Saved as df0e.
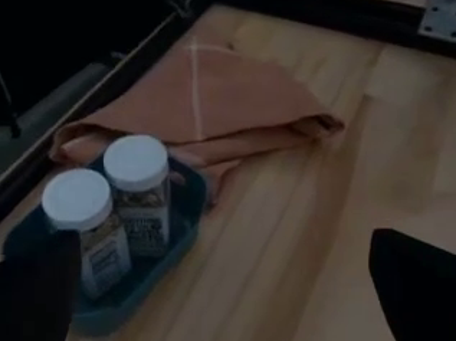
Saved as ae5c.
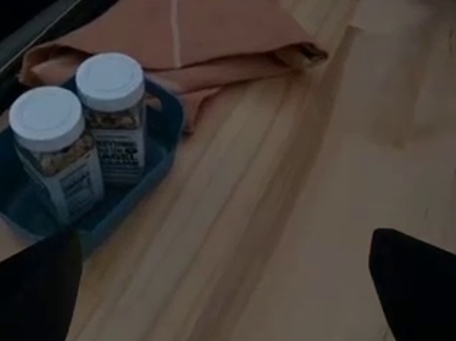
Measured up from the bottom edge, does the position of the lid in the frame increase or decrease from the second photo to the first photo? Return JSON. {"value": "decrease"}
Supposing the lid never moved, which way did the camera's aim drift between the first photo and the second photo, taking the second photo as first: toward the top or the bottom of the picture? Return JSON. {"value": "the top"}
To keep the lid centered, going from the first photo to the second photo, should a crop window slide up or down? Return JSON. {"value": "up"}
